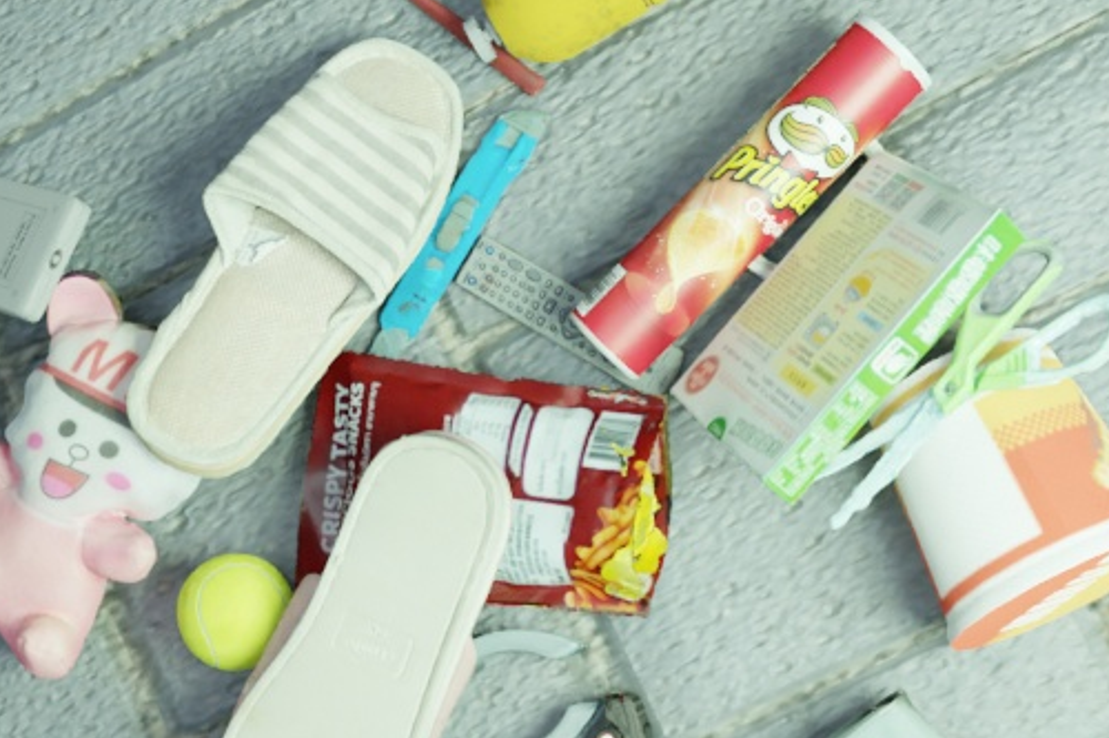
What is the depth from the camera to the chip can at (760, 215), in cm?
105.8
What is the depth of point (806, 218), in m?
1.076
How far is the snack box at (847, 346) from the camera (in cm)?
100.9
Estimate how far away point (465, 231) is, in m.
1.132
